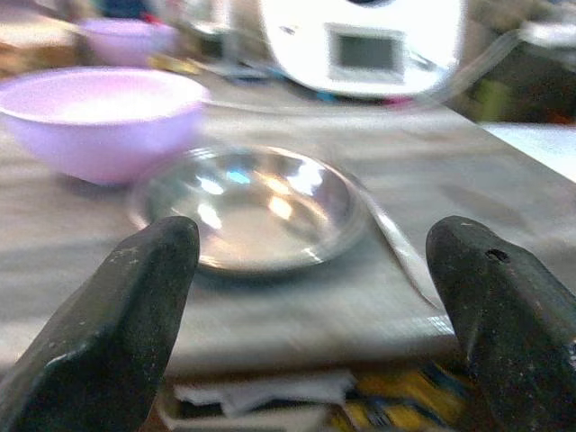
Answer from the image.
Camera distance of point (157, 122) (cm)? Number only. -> 24.0
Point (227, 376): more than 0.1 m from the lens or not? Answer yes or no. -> yes
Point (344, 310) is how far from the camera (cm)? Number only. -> 20.1
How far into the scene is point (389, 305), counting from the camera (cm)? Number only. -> 20.7
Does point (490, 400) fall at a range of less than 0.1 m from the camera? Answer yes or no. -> yes
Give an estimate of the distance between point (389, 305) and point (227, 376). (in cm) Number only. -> 9.6
